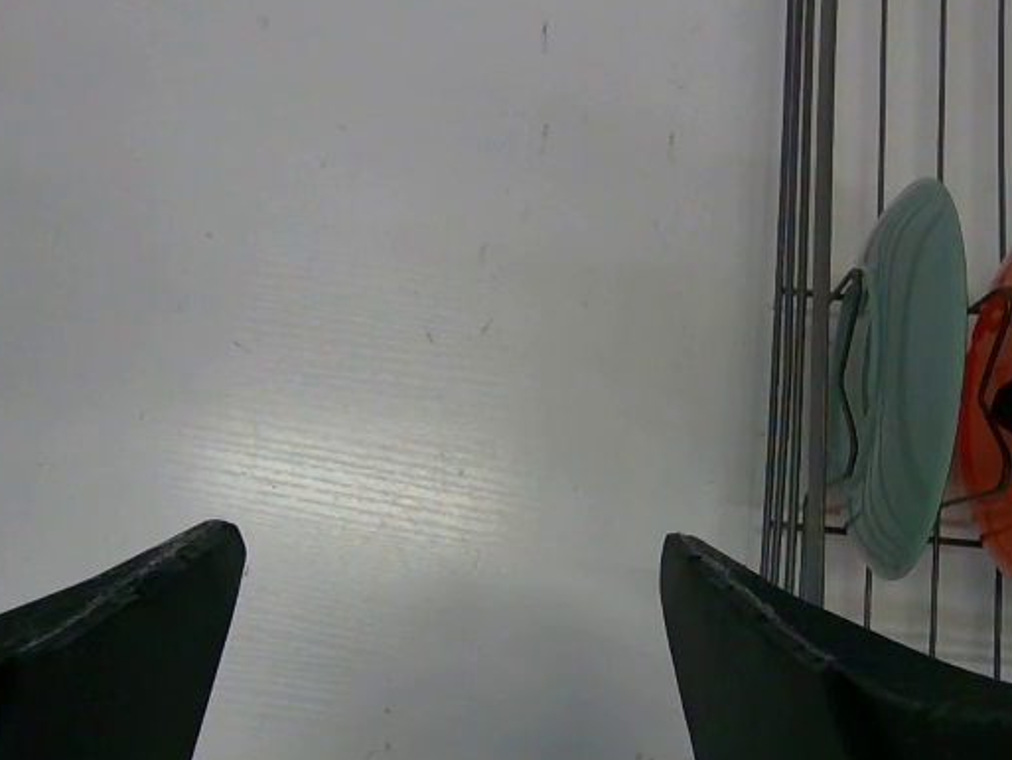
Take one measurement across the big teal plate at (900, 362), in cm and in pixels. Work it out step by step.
Physical size ~ 13.8 cm
Edges: (881, 575), (911, 183)
Apparent size = sqrt((911 - 881)**2 + (575 - 183)**2) = 393 px
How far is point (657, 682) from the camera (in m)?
0.352
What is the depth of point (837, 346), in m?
0.306
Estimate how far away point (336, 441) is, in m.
0.362
